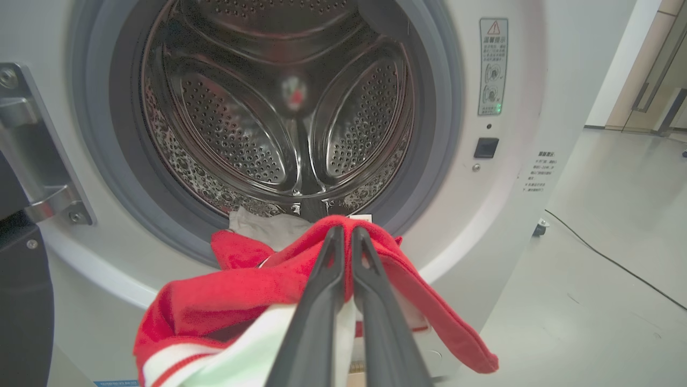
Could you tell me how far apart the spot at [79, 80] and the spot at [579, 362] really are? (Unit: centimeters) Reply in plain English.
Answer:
From the spot at [79, 80] to the spot at [579, 362] it is 101.5 centimeters.
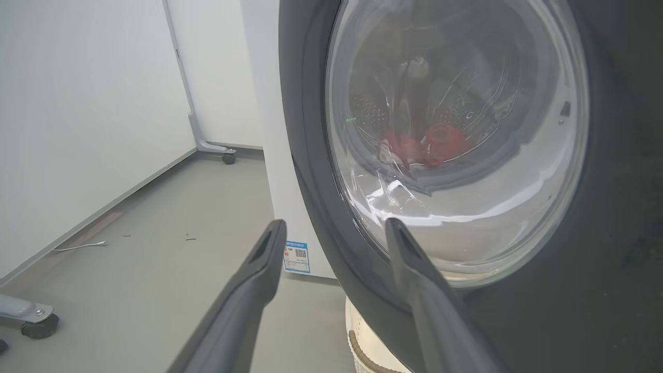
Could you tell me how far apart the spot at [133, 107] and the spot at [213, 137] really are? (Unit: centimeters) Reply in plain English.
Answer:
From the spot at [133, 107] to the spot at [213, 137] it is 33.0 centimeters.
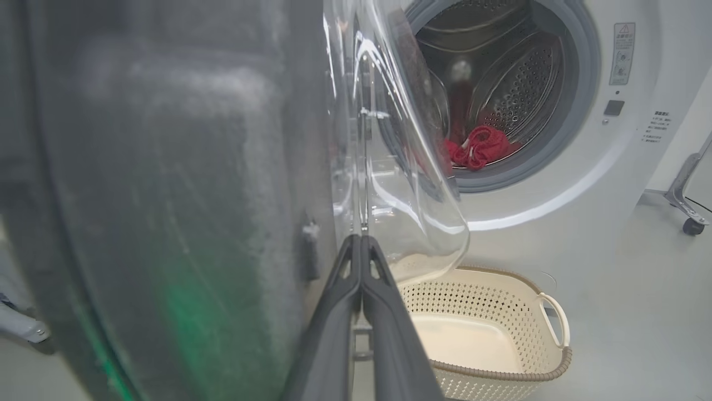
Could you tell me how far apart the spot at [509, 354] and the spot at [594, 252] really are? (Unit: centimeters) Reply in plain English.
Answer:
From the spot at [509, 354] to the spot at [594, 252] it is 25.1 centimeters.
